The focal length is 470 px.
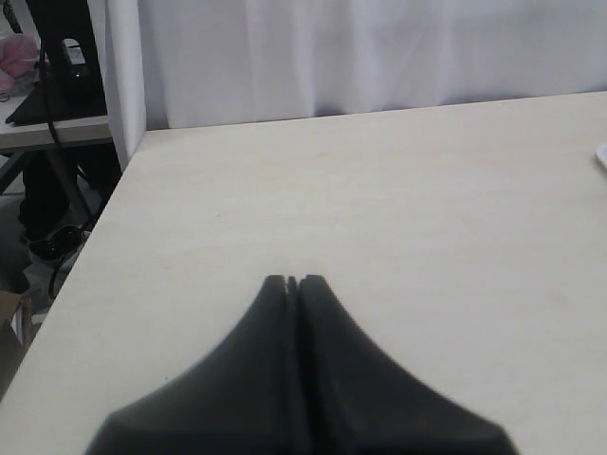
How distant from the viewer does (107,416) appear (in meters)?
0.32

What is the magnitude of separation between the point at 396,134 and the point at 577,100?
255mm

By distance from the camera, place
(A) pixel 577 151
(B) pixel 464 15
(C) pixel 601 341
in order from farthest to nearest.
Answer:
(B) pixel 464 15 → (A) pixel 577 151 → (C) pixel 601 341

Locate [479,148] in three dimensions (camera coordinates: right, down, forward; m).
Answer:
(0.209, -0.068, 0.552)

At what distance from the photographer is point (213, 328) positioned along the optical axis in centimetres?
36.0

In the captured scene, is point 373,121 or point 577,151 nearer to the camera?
point 577,151

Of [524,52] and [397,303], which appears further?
[524,52]

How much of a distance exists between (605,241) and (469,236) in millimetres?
107

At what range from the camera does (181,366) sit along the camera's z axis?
0.33m

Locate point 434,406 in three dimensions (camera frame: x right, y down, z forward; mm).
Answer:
(18, 27, 64)

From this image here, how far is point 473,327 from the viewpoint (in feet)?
1.09

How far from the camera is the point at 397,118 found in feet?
2.12

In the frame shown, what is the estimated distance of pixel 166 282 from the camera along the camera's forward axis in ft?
1.36

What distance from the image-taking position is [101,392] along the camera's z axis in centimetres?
32.5

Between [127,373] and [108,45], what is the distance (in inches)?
16.84

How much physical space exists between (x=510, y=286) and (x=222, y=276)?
9.32 inches

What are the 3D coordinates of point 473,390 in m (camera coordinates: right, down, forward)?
(0.106, 0.113, 0.291)

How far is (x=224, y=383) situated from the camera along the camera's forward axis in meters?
0.07

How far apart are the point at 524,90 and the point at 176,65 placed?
0.48 m

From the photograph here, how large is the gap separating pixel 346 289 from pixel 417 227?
105 millimetres

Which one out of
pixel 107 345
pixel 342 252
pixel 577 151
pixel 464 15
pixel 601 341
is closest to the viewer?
pixel 601 341

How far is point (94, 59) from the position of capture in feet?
2.42

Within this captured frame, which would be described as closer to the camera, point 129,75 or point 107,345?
point 107,345
